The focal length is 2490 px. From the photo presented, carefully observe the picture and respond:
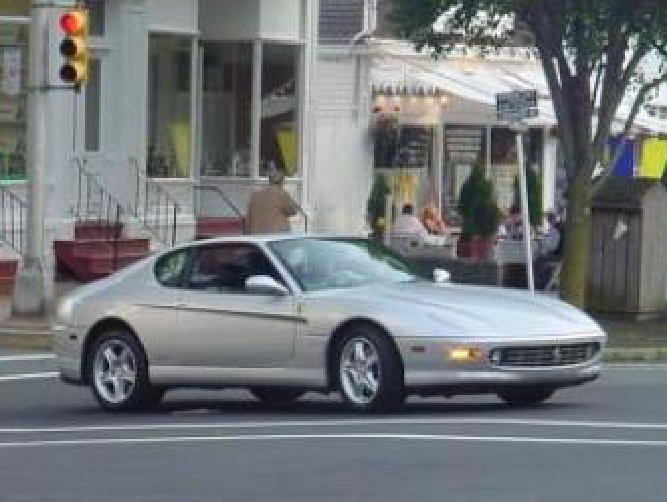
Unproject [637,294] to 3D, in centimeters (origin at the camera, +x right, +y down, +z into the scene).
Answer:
(403, 58, 3294)

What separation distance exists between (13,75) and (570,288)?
849cm

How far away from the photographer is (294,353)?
19.1 metres

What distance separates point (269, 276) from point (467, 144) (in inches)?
1167

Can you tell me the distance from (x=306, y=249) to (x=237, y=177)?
2000cm

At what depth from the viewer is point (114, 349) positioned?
20389 millimetres

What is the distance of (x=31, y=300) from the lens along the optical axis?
28357 millimetres

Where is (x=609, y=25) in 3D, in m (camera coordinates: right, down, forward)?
(3.42, -2.79, 30.87)

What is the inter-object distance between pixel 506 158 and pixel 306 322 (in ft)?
104

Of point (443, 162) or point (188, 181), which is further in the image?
point (443, 162)

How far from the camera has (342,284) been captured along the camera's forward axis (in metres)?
19.3

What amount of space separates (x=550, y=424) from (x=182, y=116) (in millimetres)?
21788

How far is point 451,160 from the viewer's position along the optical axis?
159ft

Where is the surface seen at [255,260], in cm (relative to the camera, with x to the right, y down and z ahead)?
(-62, 7, 1976)

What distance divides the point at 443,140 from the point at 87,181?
13.2m

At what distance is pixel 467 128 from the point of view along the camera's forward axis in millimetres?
48908

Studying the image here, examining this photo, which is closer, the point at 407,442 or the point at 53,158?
the point at 407,442

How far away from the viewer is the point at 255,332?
19376 millimetres

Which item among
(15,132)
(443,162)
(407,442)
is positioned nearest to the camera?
(407,442)

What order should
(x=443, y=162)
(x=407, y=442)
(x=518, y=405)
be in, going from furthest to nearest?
(x=443, y=162)
(x=518, y=405)
(x=407, y=442)

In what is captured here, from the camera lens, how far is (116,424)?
751 inches

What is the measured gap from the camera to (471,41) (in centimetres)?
3480

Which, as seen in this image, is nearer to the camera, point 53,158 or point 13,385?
point 13,385
